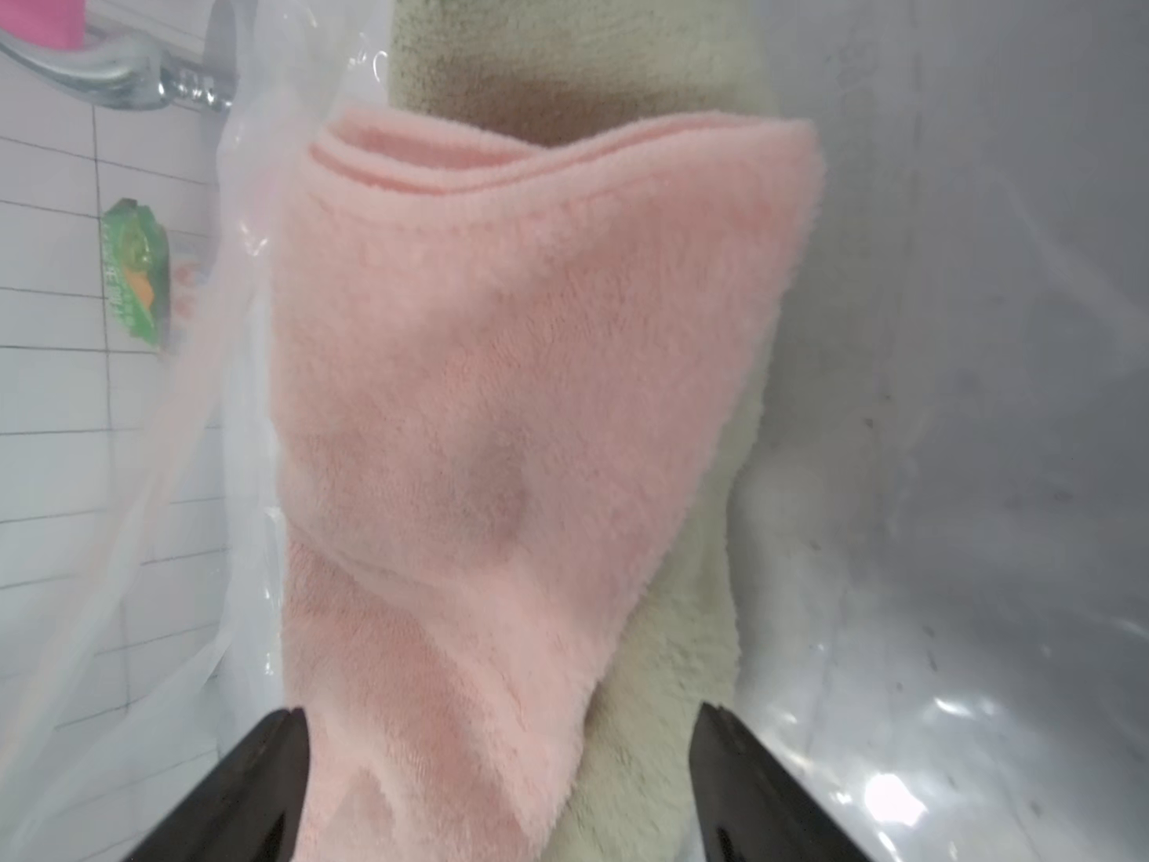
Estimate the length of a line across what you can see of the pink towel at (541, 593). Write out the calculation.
Real size ≈ 17.0 cm
Edges: (539, 852), (547, 149)
Size in pixels = √((547 − 539)² + (852 − 149)²) = 703 px
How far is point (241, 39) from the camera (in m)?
0.43
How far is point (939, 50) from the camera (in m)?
0.10
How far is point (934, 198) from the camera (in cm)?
10.6
